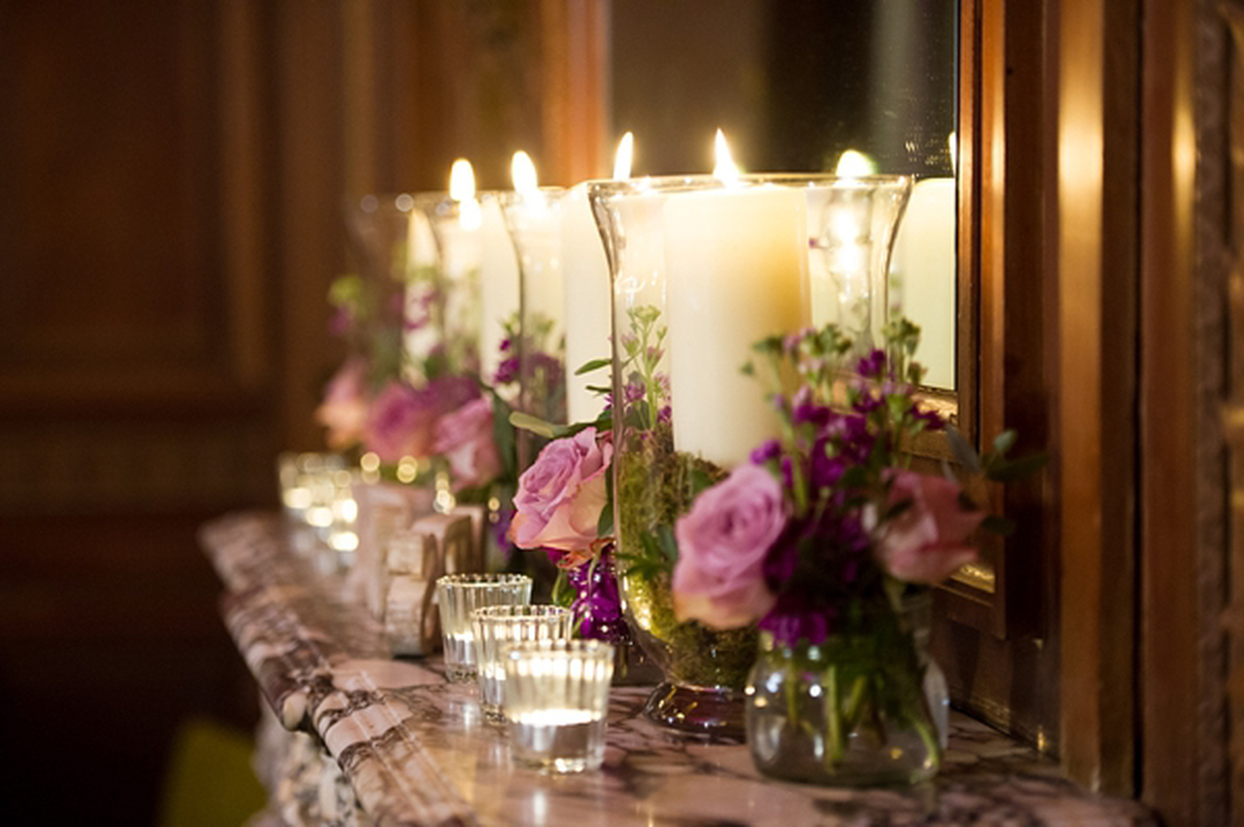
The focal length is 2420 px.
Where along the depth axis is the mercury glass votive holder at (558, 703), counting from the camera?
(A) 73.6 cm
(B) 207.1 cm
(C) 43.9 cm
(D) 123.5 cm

(D)

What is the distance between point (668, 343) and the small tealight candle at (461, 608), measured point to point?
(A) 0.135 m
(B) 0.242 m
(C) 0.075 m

(B)

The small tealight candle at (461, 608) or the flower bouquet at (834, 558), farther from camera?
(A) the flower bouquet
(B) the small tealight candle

(B)

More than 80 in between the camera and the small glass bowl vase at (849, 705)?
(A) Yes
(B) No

(B)

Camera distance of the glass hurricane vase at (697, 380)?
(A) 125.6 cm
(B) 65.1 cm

(A)

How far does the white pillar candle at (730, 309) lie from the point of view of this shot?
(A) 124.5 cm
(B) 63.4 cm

(A)

